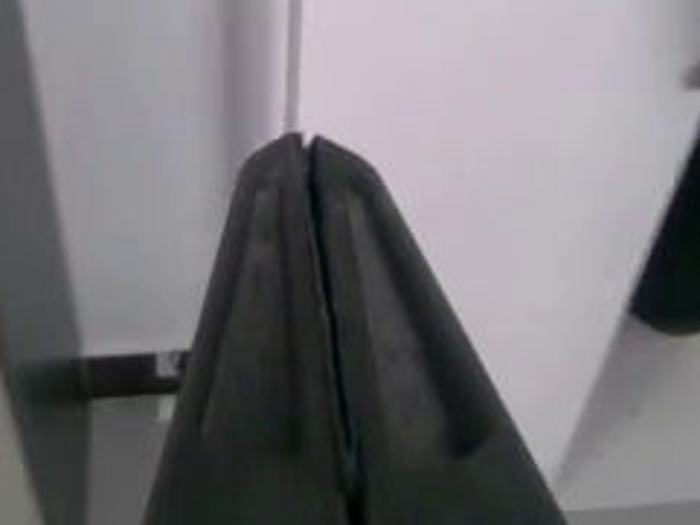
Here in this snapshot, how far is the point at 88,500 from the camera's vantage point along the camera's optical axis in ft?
3.324

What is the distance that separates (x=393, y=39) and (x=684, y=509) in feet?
2.250

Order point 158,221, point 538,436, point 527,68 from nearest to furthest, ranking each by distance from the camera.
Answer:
point 527,68 → point 538,436 → point 158,221

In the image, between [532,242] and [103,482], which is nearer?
[532,242]

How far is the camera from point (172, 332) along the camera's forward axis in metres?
1.051

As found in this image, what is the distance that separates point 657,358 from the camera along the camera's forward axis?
3.334 feet

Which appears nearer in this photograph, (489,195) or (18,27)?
(489,195)

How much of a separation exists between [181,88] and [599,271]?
388 mm

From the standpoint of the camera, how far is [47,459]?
2.582 feet

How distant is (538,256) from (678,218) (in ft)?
0.797

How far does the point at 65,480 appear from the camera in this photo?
34.34 inches

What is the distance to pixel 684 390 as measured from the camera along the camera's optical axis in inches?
39.12

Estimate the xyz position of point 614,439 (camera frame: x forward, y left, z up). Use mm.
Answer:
(955, -249, -168)

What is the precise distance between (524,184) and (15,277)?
1.201 feet

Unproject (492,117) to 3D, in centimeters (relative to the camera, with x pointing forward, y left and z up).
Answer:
(55.1, -8.0, 8.3)

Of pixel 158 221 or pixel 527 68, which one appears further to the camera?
pixel 158 221

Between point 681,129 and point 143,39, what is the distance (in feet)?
1.425

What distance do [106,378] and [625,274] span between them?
25.08 inches

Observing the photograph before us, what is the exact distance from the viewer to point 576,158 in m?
0.586

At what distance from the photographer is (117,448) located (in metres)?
1.056

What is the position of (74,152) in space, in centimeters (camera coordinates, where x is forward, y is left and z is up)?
(85.5, 25.6, 10.2)

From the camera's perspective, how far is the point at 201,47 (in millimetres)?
800

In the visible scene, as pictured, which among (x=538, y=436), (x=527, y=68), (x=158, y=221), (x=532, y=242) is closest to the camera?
(x=527, y=68)
